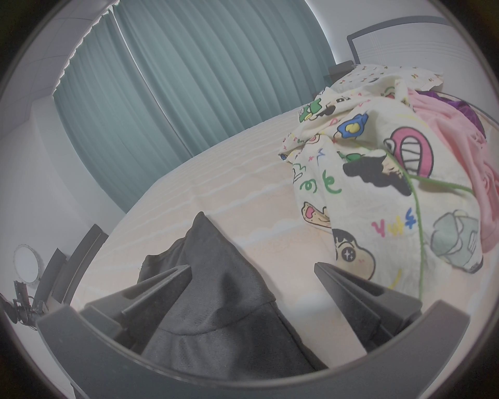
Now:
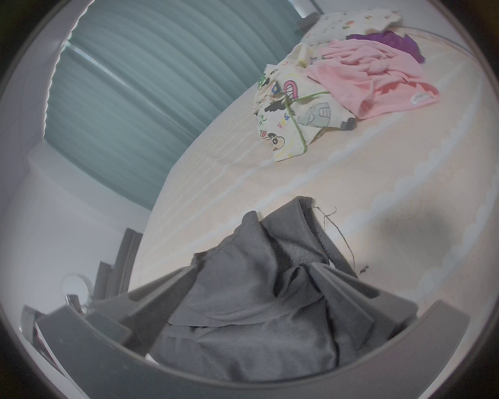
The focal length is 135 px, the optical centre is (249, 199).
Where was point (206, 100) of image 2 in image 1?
[217, 120]
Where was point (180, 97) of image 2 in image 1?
[192, 108]
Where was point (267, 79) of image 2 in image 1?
[330, 107]
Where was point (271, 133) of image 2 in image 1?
[346, 231]
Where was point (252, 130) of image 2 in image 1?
[275, 185]
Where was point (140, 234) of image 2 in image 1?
[106, 235]
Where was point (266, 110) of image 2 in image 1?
[349, 172]
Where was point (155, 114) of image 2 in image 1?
[161, 116]
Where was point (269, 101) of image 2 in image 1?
[334, 148]
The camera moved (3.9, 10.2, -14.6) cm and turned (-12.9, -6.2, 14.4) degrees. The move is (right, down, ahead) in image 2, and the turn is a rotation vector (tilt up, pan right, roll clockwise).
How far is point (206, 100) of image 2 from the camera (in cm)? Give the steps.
Match in image 1: (217, 120)
Lens distortion: too large to triangulate
Estimated depth ≈ 114.0 cm
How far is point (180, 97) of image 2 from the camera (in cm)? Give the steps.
Match in image 1: (192, 108)
Lens distortion: too large to triangulate
Estimated depth ≈ 106.3 cm
